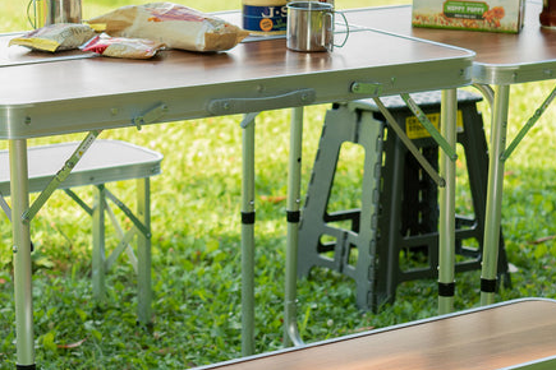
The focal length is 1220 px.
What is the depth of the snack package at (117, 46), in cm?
275.2
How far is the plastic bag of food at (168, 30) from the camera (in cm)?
284.4
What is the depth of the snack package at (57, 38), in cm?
282.8
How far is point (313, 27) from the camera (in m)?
2.850
